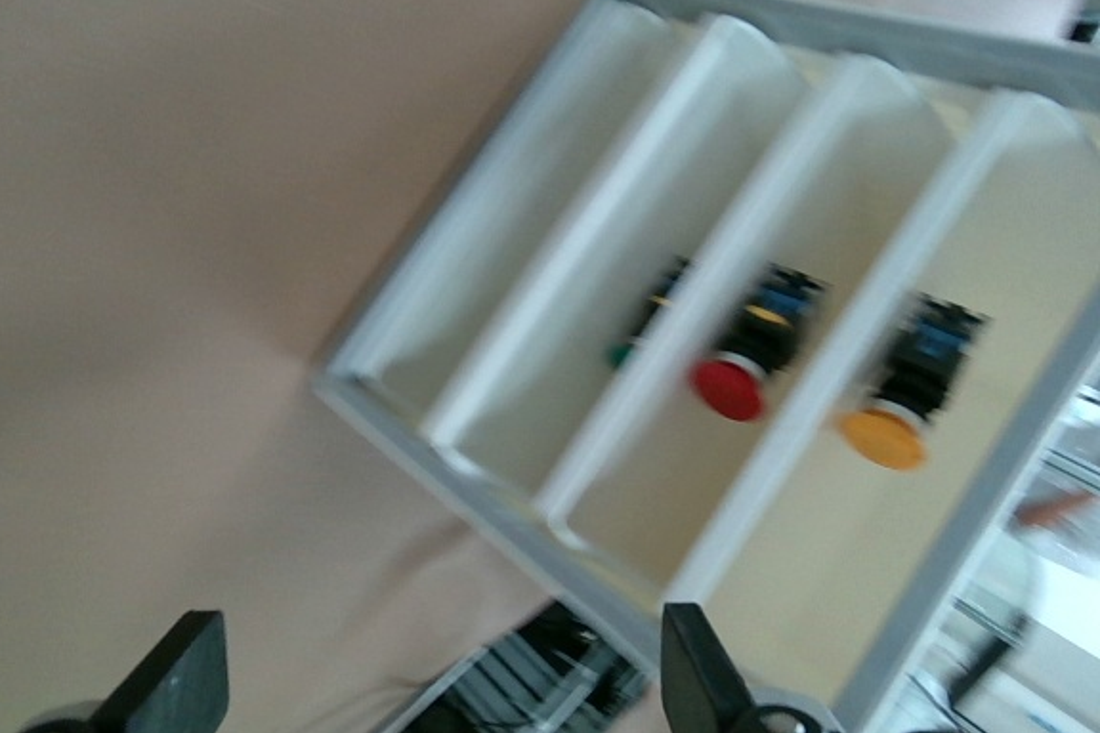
The maximum extent of the red-capped button is roughly 8 cm.
Measured across, the red-capped button comes to 3 cm.
